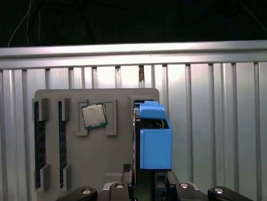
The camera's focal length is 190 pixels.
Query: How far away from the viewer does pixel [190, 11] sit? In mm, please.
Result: 1117 mm.
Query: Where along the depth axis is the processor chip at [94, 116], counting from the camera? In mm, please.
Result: 309 mm.
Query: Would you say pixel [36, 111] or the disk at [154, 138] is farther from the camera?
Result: Pixel [36, 111].
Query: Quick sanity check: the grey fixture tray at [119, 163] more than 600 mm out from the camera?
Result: No.
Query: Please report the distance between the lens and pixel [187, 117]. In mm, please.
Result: 329 mm.
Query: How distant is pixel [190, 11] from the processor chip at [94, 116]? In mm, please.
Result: 1057 mm.
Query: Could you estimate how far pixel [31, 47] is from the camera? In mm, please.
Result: 318 mm.
